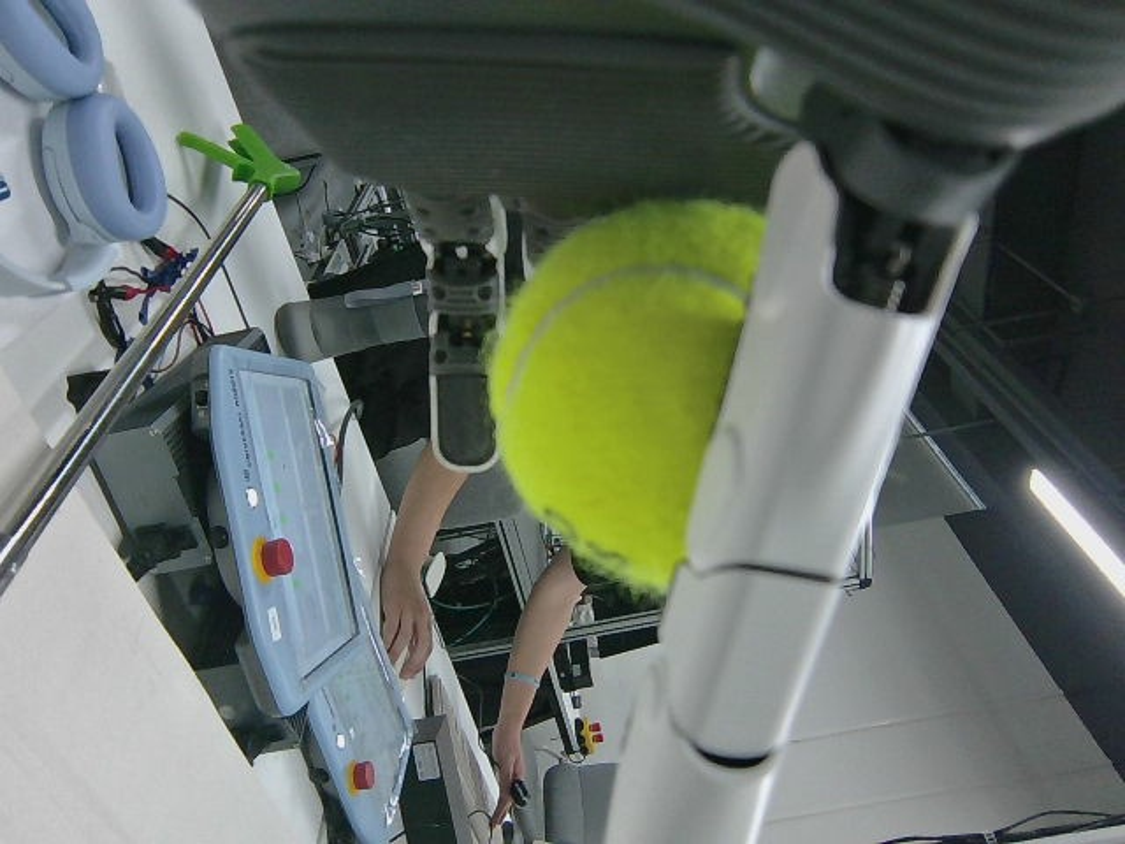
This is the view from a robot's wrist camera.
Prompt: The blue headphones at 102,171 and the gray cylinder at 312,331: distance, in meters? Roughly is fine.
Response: approximately 0.50 meters

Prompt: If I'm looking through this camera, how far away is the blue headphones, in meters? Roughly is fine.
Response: approximately 0.54 meters

